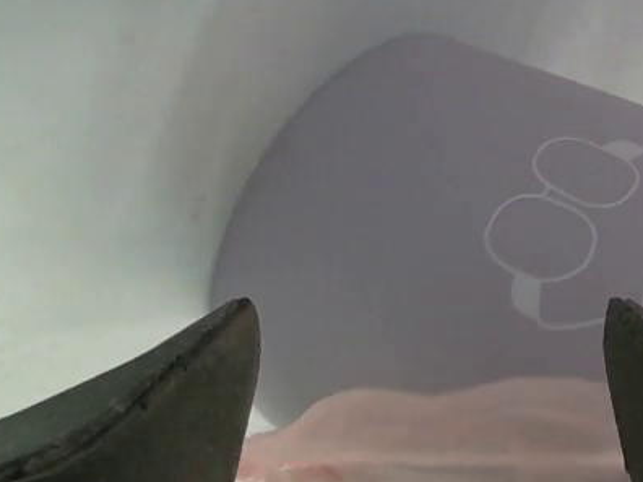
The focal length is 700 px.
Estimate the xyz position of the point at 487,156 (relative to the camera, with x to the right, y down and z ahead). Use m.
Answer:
(0.055, -0.028, 0.223)

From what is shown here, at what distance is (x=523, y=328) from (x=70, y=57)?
0.456 feet

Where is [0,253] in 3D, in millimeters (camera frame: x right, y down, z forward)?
(-84, 3, 201)

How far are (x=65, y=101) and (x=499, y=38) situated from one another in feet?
0.760

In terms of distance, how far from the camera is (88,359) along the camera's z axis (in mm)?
247

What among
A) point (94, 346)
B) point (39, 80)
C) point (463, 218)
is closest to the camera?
point (39, 80)

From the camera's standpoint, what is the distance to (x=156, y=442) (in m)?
0.101

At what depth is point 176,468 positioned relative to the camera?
108 mm

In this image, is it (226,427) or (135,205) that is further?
(135,205)

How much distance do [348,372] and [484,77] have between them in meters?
0.118

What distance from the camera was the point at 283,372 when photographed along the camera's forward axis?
0.235 meters

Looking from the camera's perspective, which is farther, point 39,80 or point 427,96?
point 427,96

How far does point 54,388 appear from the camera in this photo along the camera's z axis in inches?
9.54

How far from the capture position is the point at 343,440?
0.673ft

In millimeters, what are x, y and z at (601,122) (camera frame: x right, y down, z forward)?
(95, -40, 224)

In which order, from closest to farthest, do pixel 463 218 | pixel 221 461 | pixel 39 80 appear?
1. pixel 221 461
2. pixel 39 80
3. pixel 463 218

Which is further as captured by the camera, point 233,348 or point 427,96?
point 427,96

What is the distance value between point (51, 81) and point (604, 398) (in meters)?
0.162

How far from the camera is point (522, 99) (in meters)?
0.238

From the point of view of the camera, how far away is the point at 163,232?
0.242m

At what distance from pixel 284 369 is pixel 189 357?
12.3cm

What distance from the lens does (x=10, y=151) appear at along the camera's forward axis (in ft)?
0.617

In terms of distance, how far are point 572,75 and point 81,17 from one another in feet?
1.161
